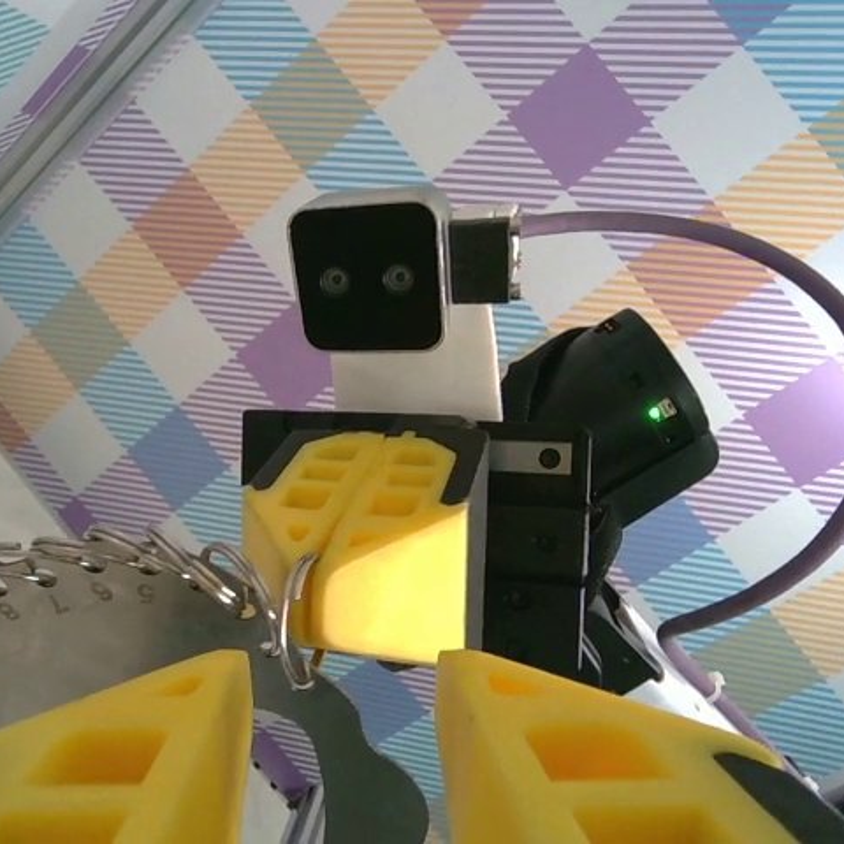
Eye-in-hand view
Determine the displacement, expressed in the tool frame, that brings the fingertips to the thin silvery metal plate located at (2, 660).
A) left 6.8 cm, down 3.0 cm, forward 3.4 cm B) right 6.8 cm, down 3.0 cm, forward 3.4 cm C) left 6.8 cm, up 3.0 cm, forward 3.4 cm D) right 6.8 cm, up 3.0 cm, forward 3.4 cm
A
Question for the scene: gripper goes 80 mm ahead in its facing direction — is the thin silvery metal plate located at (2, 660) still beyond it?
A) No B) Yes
A
